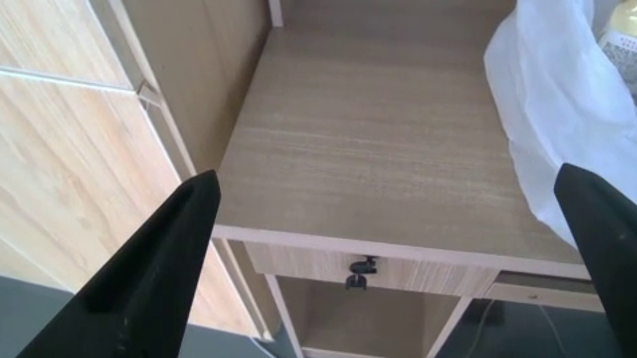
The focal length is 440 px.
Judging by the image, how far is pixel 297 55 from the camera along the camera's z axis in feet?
1.97

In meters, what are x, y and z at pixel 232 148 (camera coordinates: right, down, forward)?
(-0.096, -0.033, 0.507)

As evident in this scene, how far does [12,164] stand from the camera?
57.5cm

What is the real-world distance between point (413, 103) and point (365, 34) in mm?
148

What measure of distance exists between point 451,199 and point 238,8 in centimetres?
33.9

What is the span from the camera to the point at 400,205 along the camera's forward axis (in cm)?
45.3

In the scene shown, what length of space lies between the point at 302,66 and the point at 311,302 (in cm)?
58.5

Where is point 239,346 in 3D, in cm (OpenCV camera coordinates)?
(-19.0, 40.3, 106.4)

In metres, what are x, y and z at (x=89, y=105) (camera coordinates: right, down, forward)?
(-0.216, -0.069, 0.437)

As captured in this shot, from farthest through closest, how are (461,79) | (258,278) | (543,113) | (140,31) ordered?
(258,278) → (461,79) → (543,113) → (140,31)

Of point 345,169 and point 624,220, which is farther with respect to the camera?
point 345,169

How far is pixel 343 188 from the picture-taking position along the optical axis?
469mm

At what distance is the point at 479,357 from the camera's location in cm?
102.9

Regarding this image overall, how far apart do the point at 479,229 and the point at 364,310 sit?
1.993 feet

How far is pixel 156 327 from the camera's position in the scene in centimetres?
9.1

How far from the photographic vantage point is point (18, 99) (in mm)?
459

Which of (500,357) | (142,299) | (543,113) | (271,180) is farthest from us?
(500,357)

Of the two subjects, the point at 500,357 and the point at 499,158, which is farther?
the point at 500,357

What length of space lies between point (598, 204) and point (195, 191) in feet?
0.34

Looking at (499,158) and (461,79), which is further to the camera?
(461,79)

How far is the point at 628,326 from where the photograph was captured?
0.303ft

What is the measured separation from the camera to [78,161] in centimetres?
52.8

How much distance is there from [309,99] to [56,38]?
0.866 ft
